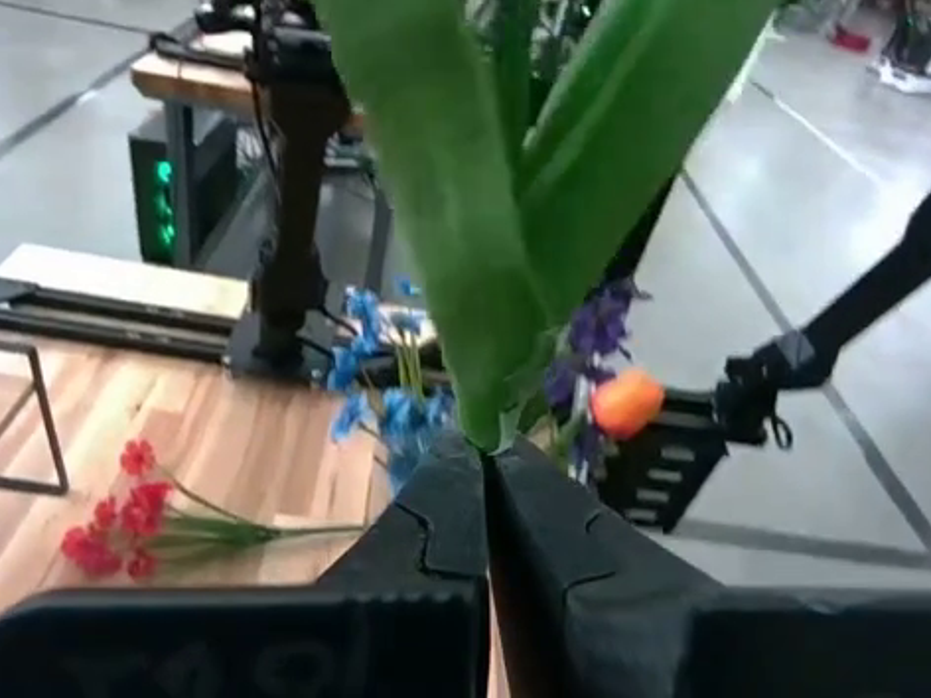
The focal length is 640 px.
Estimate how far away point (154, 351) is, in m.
0.784
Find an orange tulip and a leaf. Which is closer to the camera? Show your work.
Orange tulip: pixel (626, 403), depth: about 39.6 cm
Leaf: pixel (415, 69), depth: about 7.4 cm
Comparison: 7.4 < 39.6
Answer: leaf
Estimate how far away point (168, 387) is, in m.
0.742
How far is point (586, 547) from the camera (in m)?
0.066
